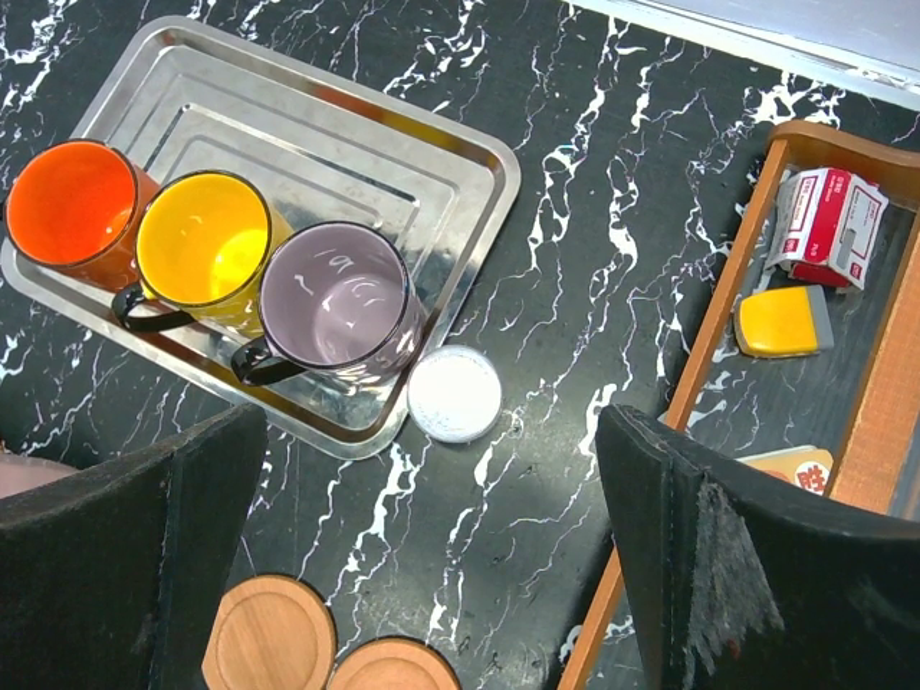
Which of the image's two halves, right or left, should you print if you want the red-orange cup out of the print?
right
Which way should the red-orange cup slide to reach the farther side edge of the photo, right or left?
right
